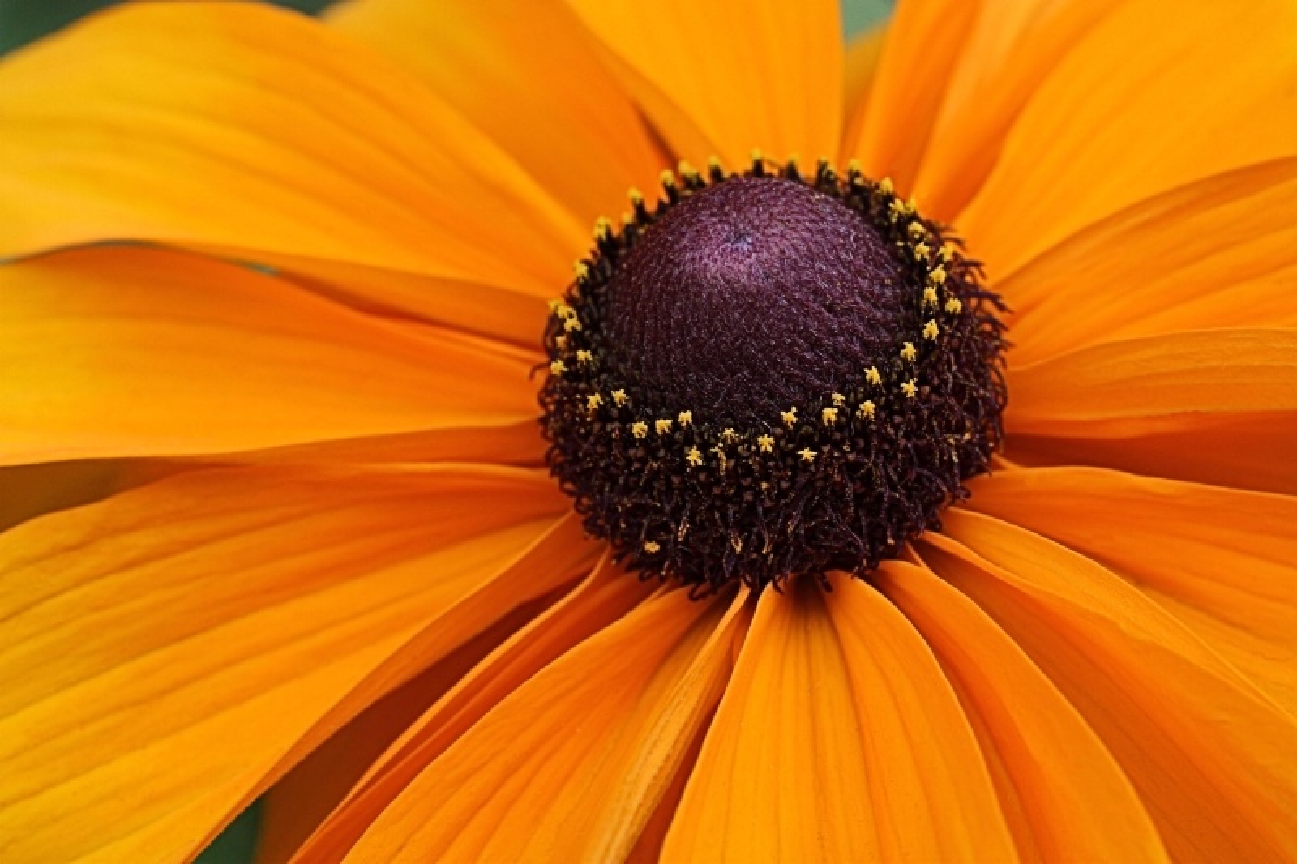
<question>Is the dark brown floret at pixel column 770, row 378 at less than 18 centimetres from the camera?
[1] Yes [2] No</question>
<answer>1</answer>
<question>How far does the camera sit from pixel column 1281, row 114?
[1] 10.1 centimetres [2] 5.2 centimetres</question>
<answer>1</answer>
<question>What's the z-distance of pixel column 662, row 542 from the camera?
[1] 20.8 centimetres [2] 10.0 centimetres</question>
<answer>2</answer>
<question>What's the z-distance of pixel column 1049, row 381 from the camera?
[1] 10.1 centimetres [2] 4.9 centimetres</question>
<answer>1</answer>
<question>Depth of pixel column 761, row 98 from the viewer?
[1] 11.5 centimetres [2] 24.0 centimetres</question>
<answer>1</answer>
